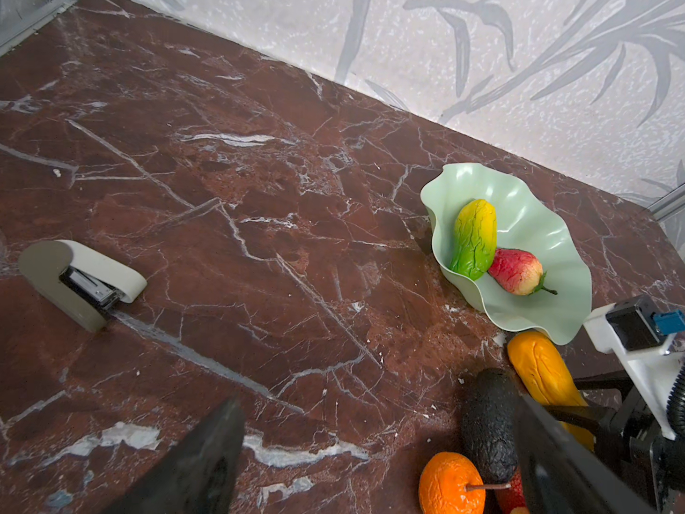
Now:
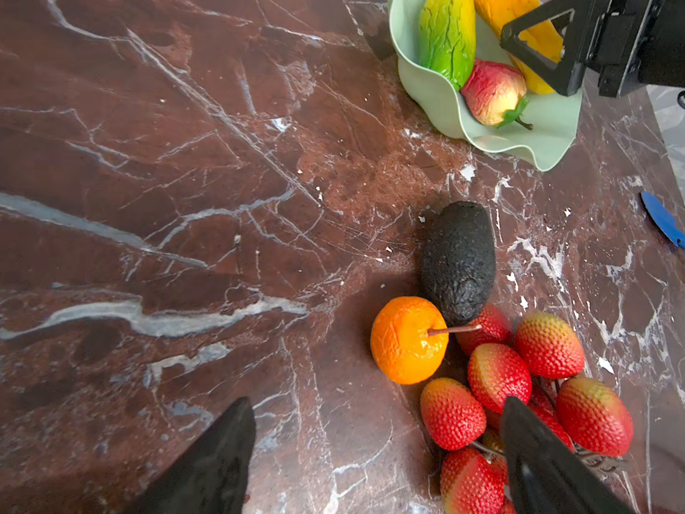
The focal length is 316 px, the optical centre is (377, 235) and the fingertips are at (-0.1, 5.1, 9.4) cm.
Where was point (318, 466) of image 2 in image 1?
out of view
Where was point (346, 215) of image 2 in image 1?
[400, 376]
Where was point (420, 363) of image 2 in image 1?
out of view
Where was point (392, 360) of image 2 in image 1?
[436, 510]
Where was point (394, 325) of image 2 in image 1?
[438, 477]
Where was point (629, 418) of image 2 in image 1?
out of view
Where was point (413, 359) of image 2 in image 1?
[453, 511]
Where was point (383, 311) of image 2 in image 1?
[429, 464]
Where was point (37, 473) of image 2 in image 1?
out of view
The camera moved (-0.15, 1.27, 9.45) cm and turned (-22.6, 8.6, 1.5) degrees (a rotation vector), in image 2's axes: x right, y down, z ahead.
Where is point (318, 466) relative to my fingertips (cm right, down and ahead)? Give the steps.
Match in image 1: out of view, so can't triangulate
Depth by eye ~ 17.4 cm
Right of the camera ~ -3.3 cm
Down from the camera ~ 11.9 cm
From the fingertips = (right, down, depth) - fingertips = (-3.3, 11.9, 17.4) - (-0.1, 5.1, 9.4) = (-3.2, 6.8, 8.0) cm
If I closed now, would that point be between the fingertips? no
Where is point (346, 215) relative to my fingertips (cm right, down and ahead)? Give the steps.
Match in image 1: (400, 376)
Lens distortion: small, but non-square pixels can throw off triangulation
Depth by eye ~ 22.2 cm
Right of the camera = (x - centre x) * depth / focal length = (346 - 377) * 22.2 / 316 = -2.2 cm
Down from the camera = (y - centre y) * depth / focal length = (215 - 235) * 22.2 / 316 = -1.4 cm
From the fingertips = (right, down, depth) - fingertips = (-2.2, -1.4, 22.2) - (-0.1, 5.1, 9.4) = (-2.1, -6.5, 12.8) cm
If I closed now, would that point be between the fingertips? no
